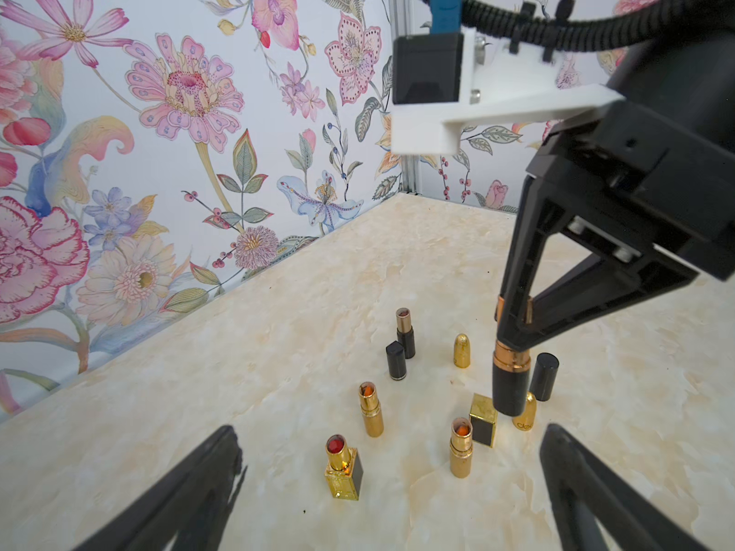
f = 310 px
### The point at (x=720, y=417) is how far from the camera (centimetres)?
27.1 centimetres

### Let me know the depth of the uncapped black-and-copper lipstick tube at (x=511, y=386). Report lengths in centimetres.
15.8 centimetres

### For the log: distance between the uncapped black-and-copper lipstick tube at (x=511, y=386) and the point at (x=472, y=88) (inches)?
5.3 inches

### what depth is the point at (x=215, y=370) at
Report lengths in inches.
16.7 inches

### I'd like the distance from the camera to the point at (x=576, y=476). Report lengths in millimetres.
75 millimetres

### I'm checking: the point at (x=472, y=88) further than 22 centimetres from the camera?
no

